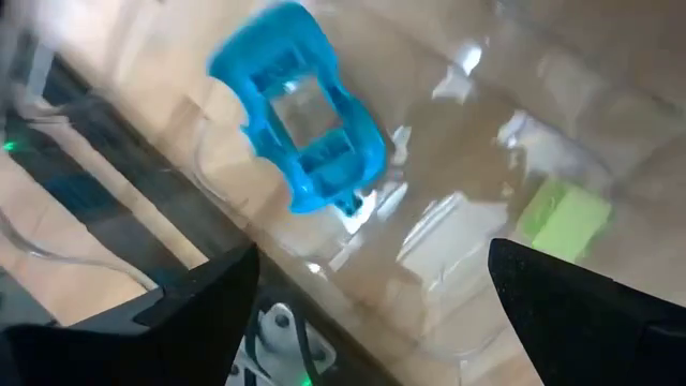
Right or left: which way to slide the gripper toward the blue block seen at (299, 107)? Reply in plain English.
That's left.
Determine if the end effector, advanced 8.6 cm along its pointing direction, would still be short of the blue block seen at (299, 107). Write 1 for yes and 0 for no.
1
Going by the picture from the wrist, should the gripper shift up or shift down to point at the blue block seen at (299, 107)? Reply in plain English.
Head up to aim at the blue block seen at (299, 107).
